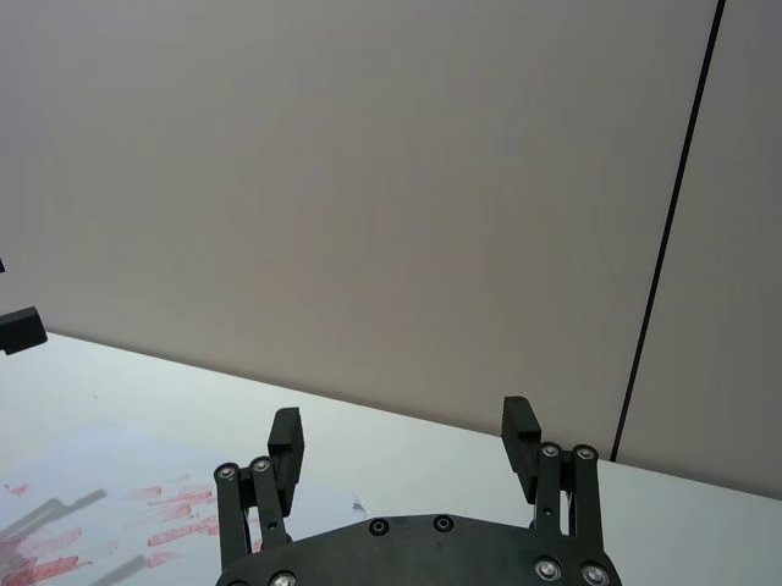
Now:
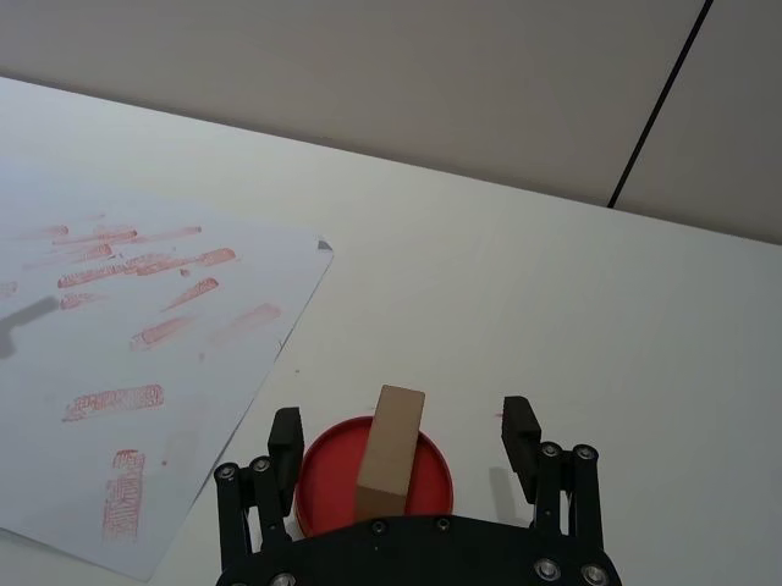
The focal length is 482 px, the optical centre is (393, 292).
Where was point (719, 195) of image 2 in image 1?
[710, 450]
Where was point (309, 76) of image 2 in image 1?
[354, 355]
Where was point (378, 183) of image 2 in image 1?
[406, 444]
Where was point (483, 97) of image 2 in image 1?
[490, 371]
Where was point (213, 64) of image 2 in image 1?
[282, 345]
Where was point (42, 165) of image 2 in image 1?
[148, 432]
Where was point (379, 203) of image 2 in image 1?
[407, 463]
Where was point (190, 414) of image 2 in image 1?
out of view
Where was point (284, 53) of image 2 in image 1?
[335, 339]
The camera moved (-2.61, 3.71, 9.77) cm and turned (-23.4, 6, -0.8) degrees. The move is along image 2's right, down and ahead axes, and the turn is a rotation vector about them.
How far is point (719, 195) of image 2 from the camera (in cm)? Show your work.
In image 1: (710, 450)
Lens distortion: small
Without the rotation = (710, 450) rotated by (23.4, -6, 0.8) degrees = (629, 248)
Parallax in x = 629 - 719 = -90 px
Pixels from centre = 629 - 393 = 236 px
Depth = (focal length * move right - pixels from centre * move ahead) / parallax = (482 * (-2.61) - 236 * 9.77) / (-90) = (-1258.02 - 2305.72) / (-90) = -3563.74 / (-90) = 39.6 cm
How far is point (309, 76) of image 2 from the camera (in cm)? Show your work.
In image 1: (354, 355)
Lens distortion: small
Without the rotation = (354, 355) rotated by (23.4, -6, 0.8) degrees = (300, 153)
Parallax in y = 153 - 76 = 77 px
Pixels from centre = 153 - 292 = -139 px
Depth = (focal length * move down - pixels from centre * move ahead) / parallax = (482 * 3.71 - (-139) * 9.77) / 77 = (1788.22 - (-1358.03)) / 77 = 3146.25 / 77 = 40.9 cm
